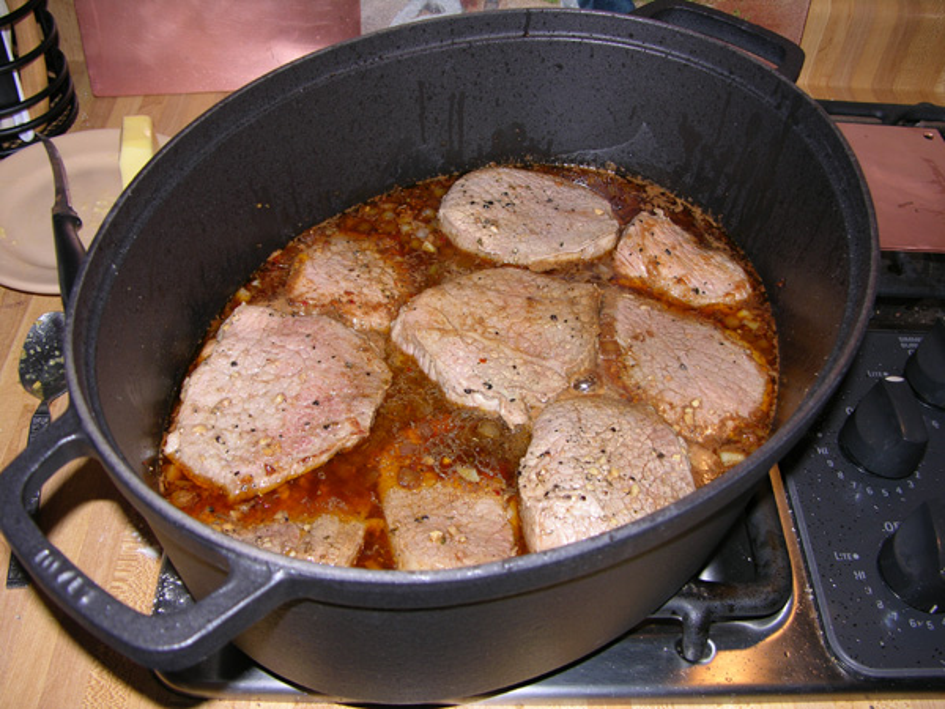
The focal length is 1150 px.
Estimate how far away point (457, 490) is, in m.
0.496
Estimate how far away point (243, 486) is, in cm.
49.4
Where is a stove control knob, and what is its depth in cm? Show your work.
Pixel: (885, 430)
Edges: (878, 475), (895, 377)
Size in the image = √((895 - 878)² + (475 - 377)²) = 99 px
Real size ≈ 4.5 cm
Distance from the camera = focal length · real size / size in the image = 1150 · 4.5 / 99 = 52.3 cm
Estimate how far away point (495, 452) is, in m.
0.511
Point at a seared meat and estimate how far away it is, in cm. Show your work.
Pixel: (274, 399)
Edges: (170, 457), (370, 345)
Size in the image = √((370 - 170)² + (457 - 345)²) = 229 px
Real size ≈ 10.3 cm
Distance from the camera = focal length · real size / size in the image = 1150 · 10.3 / 229 = 51.7 cm
